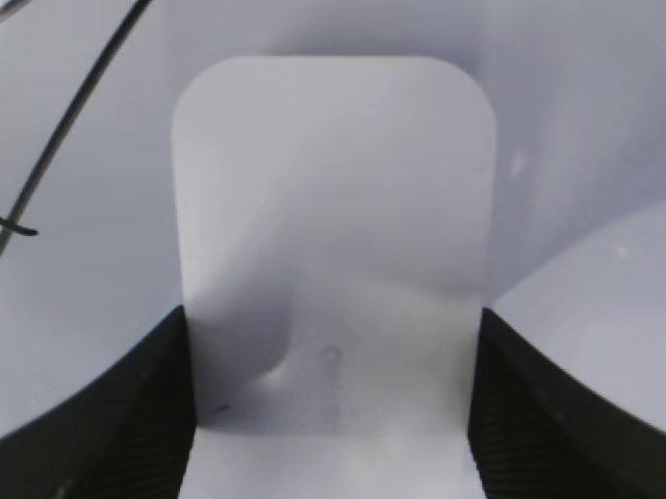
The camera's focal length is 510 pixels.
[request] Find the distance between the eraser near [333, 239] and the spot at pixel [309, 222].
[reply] 0.6 centimeters
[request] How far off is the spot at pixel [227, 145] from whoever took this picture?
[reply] 9.8 centimeters
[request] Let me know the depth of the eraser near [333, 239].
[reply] 10.2 centimeters
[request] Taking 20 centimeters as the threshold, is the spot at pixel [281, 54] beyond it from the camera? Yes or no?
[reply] no
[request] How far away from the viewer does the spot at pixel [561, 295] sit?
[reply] 14.4 centimeters
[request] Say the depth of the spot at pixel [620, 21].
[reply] 11.6 centimeters
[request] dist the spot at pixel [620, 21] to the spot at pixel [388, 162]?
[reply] 6.6 centimeters
